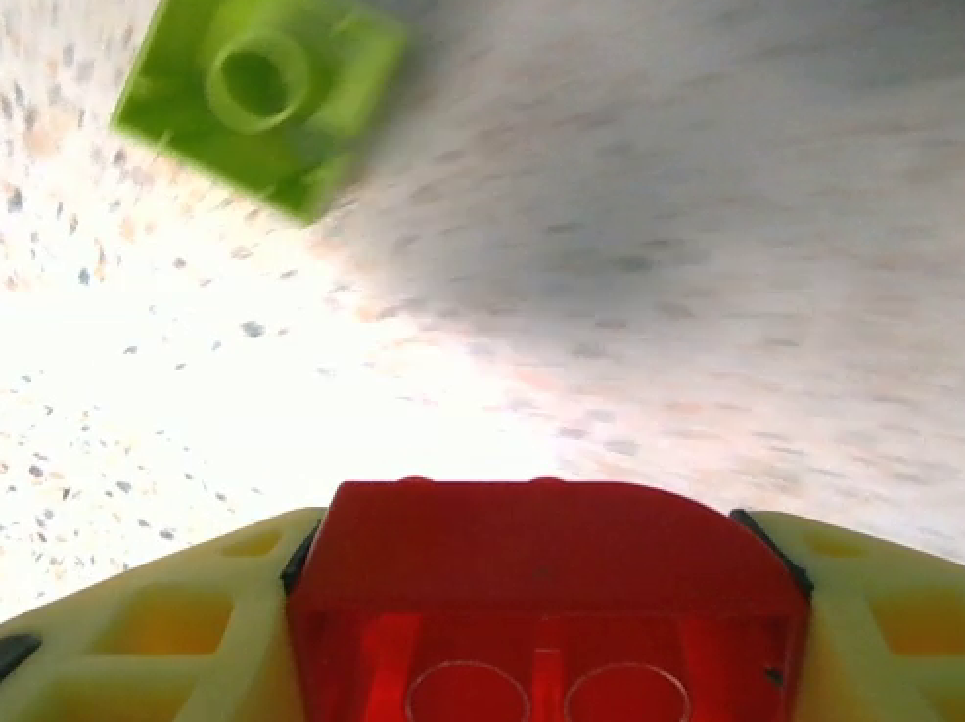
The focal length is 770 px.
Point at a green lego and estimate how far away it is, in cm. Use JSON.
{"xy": [265, 69], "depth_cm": 11.1}
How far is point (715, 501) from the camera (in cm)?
15.2
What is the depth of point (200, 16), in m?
0.108
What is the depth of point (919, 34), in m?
0.132
